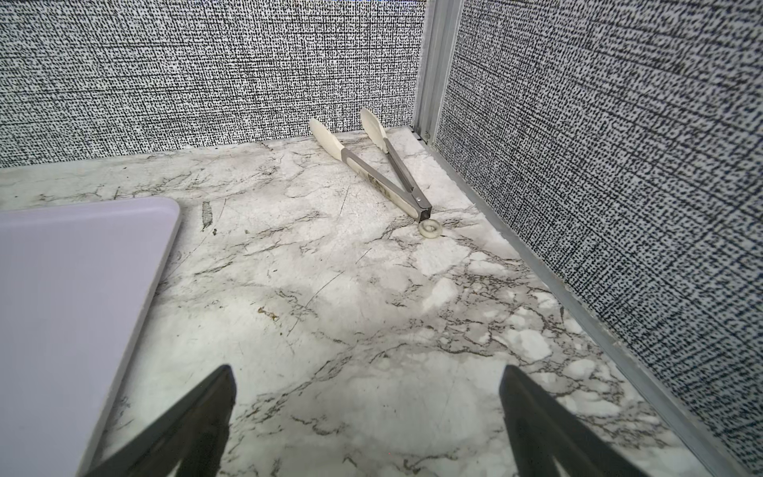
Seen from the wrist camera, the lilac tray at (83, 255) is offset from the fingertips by 0.251 metres to the left.
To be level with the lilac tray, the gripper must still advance 0.141 metres.
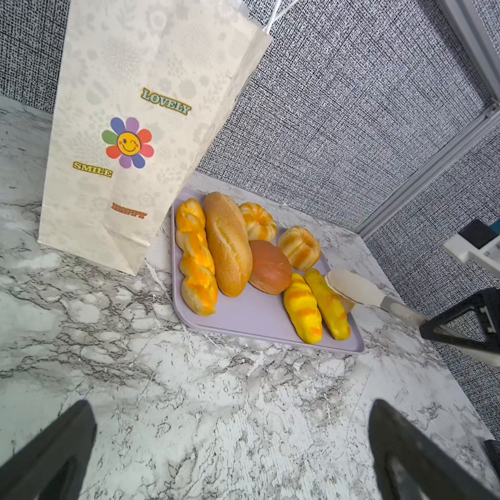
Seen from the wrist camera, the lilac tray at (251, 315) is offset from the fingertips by 0.039 metres to the right.
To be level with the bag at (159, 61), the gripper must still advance 0.178 metres.
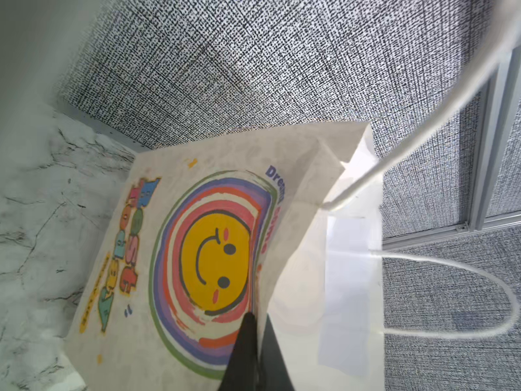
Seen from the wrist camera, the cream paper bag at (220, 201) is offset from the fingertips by 0.021 metres to the left.
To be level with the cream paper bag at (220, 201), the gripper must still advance 0.068 metres.
